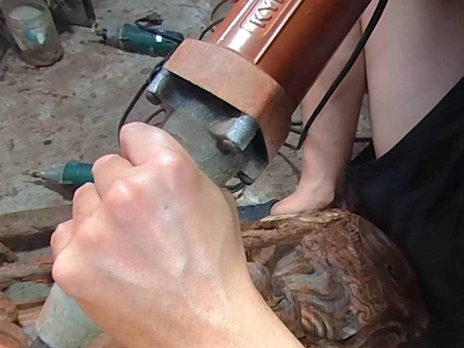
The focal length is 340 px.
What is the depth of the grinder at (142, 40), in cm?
83.3
